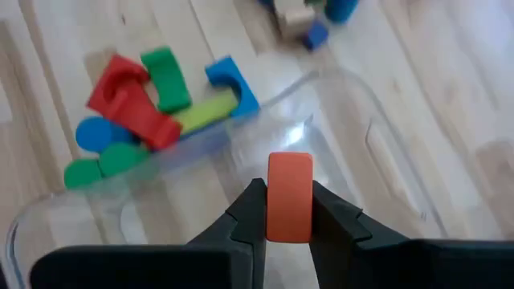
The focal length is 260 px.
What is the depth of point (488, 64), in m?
0.289
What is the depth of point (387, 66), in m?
0.287
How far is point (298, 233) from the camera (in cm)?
8.8
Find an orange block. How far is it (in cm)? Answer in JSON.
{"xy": [289, 197], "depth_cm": 9.0}
